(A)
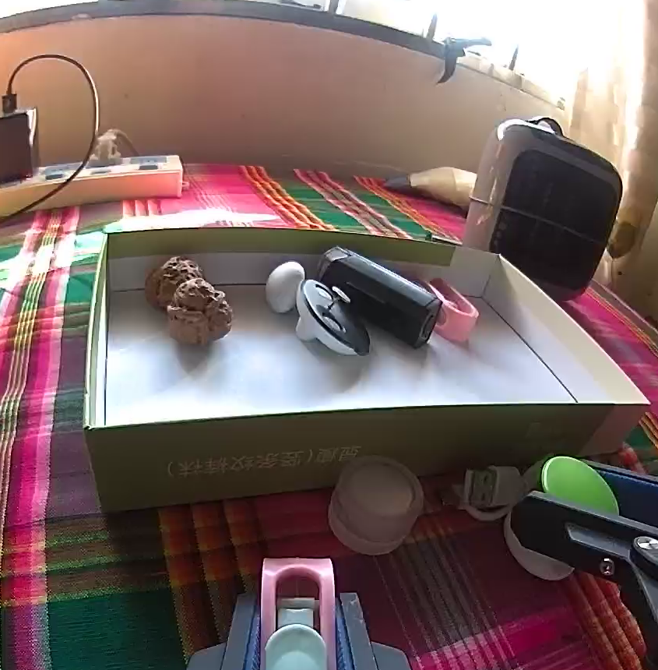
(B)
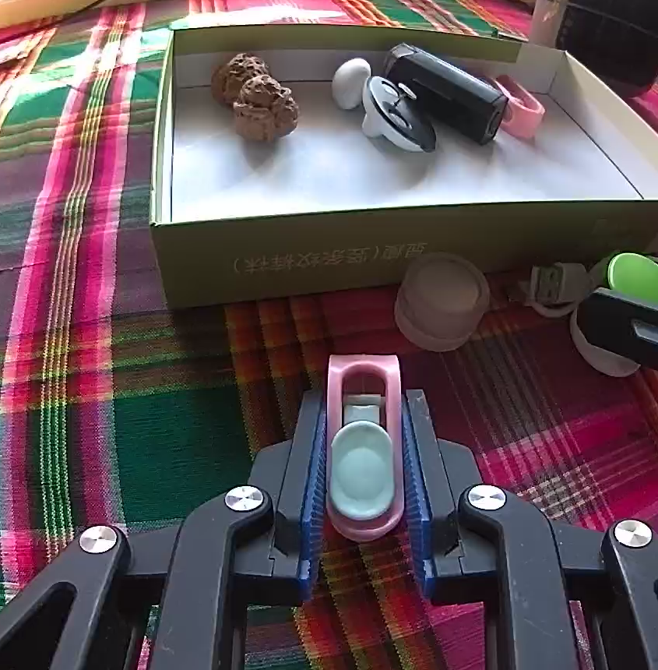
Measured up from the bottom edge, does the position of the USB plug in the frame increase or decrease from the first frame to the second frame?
increase

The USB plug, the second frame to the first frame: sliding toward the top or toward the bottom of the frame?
toward the bottom

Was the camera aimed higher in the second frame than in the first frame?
no

